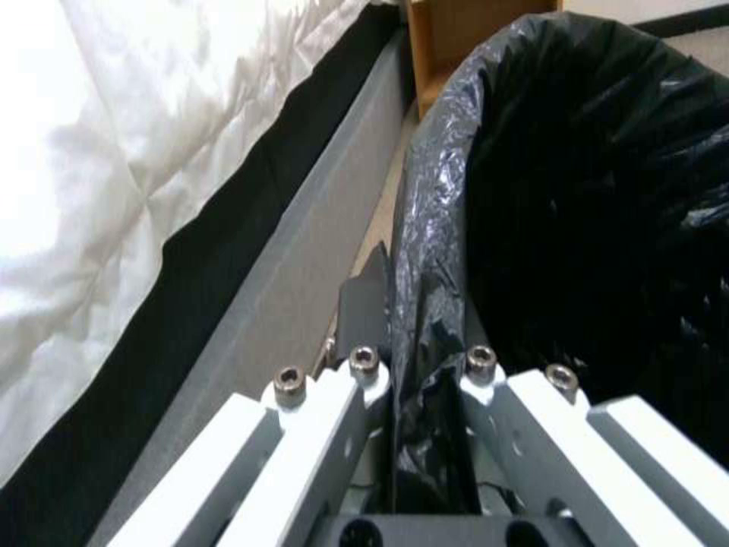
The point at 686,460 has a depth from the camera of 6.4 centimeters.
Relative to the camera, the point at 479,396 sits at a depth of 8.7 centimeters.
Looking at the point at 487,188 and the point at 383,65, the camera sits closer to the point at 487,188.
The point at 180,206 lies at roughly 36.2 centimeters from the camera.
